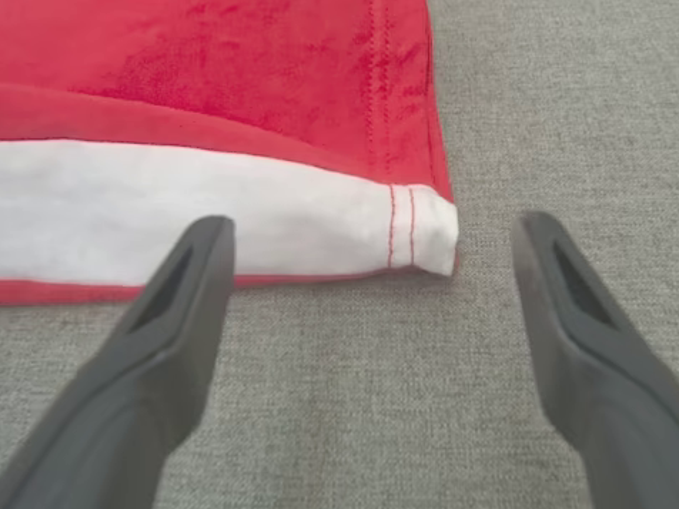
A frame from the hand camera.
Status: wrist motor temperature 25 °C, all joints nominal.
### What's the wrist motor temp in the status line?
25 °C

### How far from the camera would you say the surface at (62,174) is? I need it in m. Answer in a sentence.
It's about 0.193 meters away.

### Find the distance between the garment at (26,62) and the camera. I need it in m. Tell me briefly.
0.210 meters or so.

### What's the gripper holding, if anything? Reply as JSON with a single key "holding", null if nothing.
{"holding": null}

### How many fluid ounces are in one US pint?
One US pint is 16 US fluid ounces.

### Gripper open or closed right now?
The gripper is open, with a wide gap between its two fingers.

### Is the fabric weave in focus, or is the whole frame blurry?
The fabric and its stitching are reasonably sharp, while the parts closest to the camera are blurred.

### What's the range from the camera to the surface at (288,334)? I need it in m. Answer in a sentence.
The depth is 0.189 meters.

